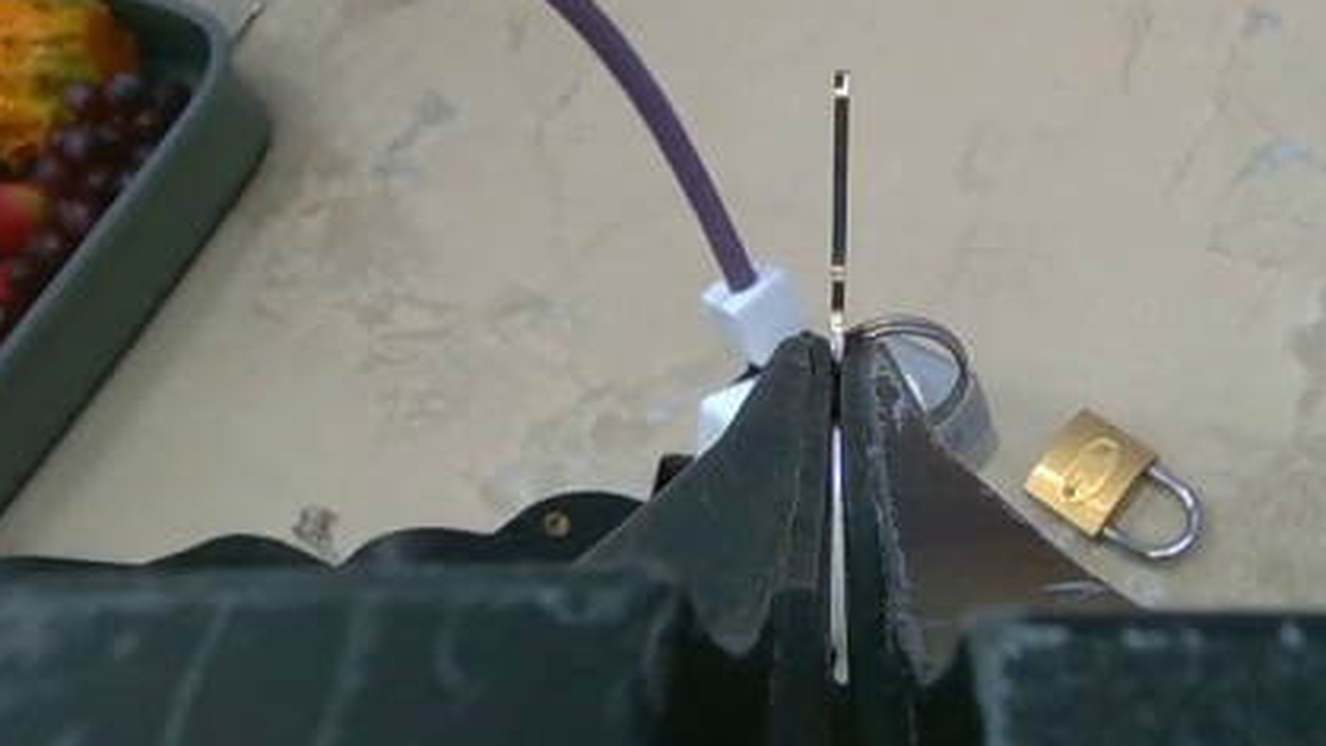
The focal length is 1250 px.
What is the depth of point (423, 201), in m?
0.623
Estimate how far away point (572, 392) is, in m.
0.529
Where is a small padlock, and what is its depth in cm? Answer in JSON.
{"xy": [1096, 465], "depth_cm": 42.8}
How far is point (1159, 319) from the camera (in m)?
0.464
